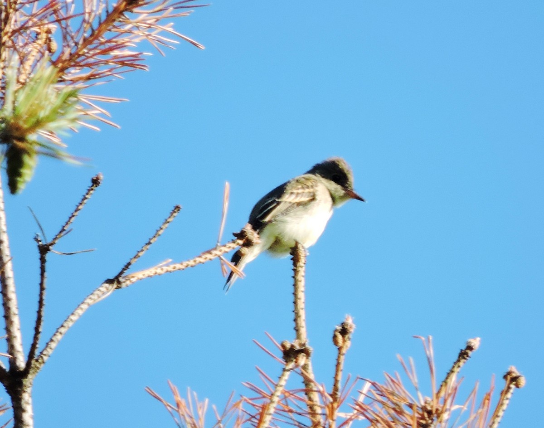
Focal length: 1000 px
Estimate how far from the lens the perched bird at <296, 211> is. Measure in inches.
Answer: Approximately 28.5 in.
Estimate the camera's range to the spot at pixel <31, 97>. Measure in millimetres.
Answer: It's about 352 mm away.
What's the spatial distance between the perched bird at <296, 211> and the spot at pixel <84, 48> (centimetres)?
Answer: The distance is about 32.0 cm.
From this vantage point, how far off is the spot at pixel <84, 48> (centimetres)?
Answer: Maybe 42.7 cm.
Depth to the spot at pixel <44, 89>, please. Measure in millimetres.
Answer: Somewhere near 354 mm.
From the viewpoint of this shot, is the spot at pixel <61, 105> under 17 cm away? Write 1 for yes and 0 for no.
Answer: 0
